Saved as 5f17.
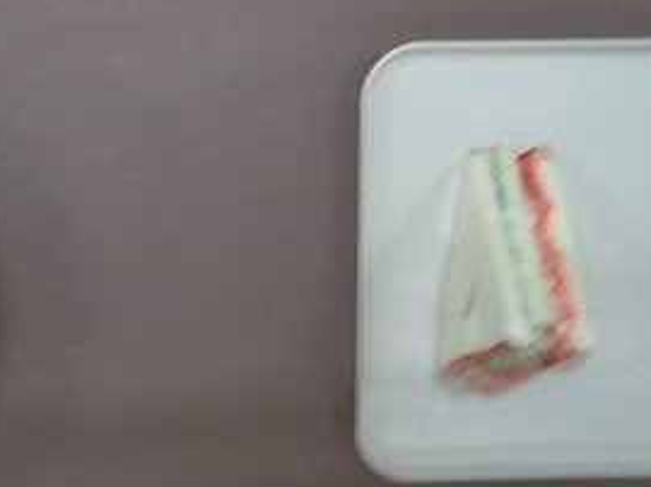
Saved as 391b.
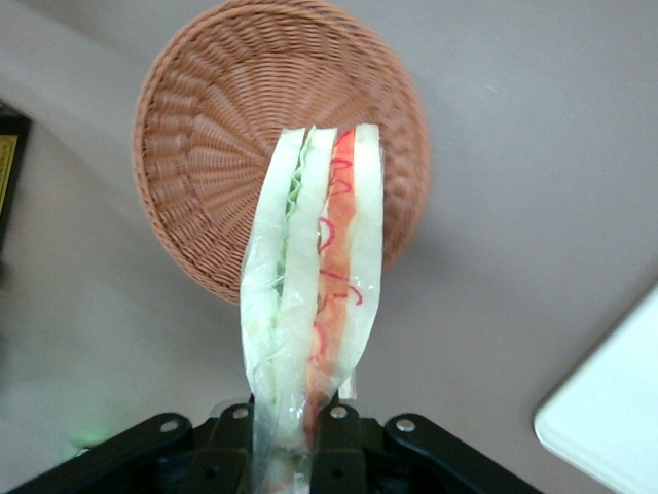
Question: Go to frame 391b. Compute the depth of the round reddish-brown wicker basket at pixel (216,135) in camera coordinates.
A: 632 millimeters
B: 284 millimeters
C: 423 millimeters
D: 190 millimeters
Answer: C

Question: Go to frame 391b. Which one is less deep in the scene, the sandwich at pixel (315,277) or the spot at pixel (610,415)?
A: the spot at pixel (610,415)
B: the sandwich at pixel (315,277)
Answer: B

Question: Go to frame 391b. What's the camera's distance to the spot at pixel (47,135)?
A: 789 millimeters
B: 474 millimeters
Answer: B

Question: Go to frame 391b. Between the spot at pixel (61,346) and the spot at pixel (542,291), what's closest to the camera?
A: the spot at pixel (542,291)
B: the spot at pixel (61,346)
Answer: A

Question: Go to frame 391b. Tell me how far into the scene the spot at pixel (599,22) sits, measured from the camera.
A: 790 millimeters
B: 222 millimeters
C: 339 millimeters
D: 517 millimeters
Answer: C

